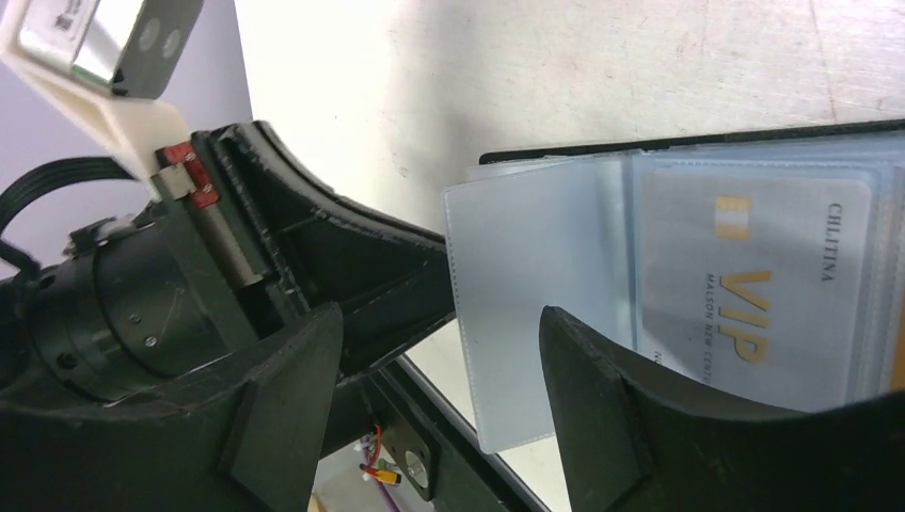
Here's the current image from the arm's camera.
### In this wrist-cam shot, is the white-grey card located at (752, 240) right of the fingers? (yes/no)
Yes

